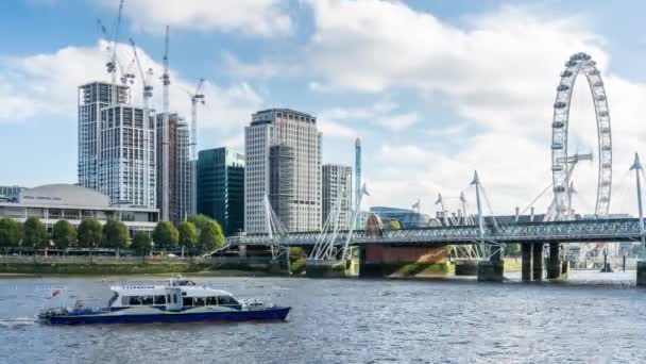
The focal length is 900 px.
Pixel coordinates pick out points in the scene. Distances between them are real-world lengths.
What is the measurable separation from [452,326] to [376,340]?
11.4 m

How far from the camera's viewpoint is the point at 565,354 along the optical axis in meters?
60.2

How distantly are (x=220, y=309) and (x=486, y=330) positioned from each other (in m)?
21.9

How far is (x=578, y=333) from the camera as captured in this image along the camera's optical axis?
7100 cm

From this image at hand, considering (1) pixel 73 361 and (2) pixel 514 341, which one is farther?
(2) pixel 514 341

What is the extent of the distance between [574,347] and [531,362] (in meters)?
7.93

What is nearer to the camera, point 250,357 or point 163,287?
point 250,357

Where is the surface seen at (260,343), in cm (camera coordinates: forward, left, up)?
(6481, 445, -1153)

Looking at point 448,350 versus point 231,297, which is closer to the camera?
point 448,350

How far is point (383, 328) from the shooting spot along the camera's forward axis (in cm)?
7556

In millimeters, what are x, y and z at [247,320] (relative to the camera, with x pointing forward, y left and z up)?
(76625, 6434, -11742)

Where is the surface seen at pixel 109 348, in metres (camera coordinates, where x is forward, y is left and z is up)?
(61.31, 14.44, -11.27)

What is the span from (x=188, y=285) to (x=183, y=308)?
10.1 feet

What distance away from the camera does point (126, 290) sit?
244 feet

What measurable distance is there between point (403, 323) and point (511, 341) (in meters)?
14.5

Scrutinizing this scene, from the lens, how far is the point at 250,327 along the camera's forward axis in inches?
2899

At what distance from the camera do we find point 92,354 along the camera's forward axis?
193ft

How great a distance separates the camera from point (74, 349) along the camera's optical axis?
200 ft

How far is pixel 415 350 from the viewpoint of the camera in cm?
6238

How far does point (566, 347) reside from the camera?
63.6m

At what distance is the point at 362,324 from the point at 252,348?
18411 mm
